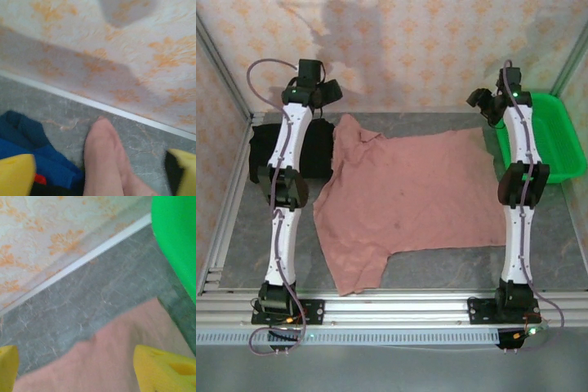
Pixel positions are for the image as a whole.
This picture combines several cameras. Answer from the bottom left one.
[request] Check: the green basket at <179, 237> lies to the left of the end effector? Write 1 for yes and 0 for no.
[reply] 0
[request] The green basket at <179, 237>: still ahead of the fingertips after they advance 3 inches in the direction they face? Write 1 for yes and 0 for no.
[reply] 0
